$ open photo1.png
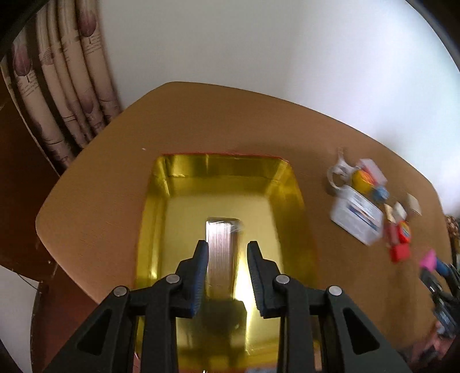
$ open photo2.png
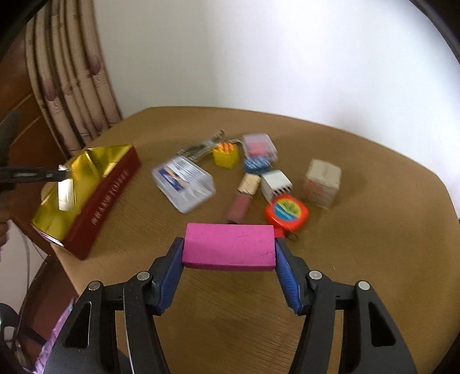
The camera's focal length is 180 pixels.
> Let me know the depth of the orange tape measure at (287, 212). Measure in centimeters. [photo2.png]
20.0
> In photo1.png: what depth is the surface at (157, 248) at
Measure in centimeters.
20.8
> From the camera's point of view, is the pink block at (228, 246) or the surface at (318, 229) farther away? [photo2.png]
surface at (318, 229)
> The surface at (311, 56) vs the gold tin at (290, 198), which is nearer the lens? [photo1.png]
gold tin at (290, 198)
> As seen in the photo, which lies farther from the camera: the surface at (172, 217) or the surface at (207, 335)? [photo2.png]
surface at (172, 217)
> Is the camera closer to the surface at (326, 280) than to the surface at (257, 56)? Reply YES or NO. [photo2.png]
YES
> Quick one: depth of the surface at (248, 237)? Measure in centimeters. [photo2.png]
10.9
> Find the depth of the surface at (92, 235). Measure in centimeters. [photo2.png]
21.4
